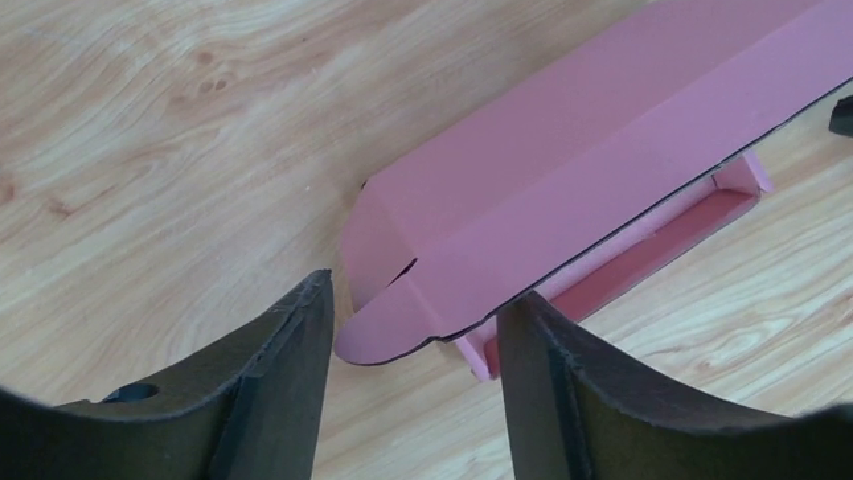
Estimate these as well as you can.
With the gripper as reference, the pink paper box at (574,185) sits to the right.
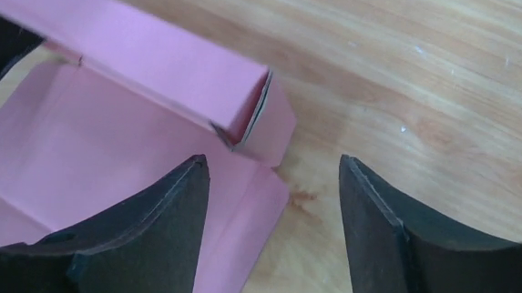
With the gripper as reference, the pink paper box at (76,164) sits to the left.
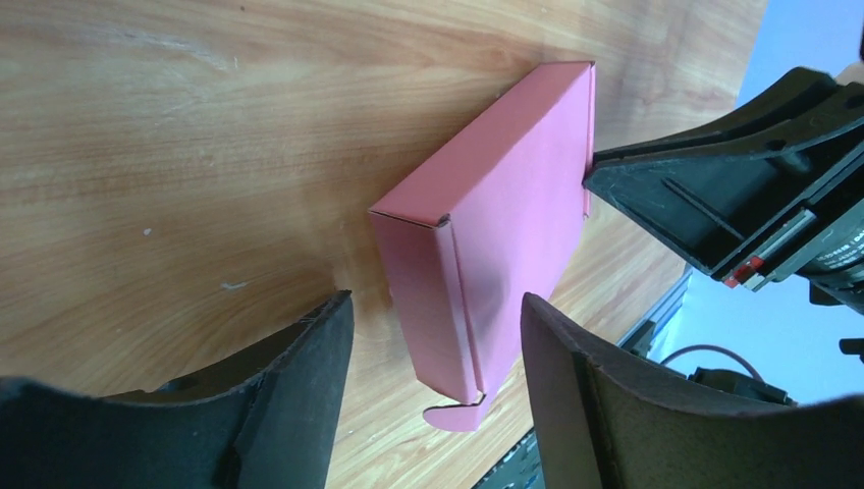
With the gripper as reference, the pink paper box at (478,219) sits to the right.
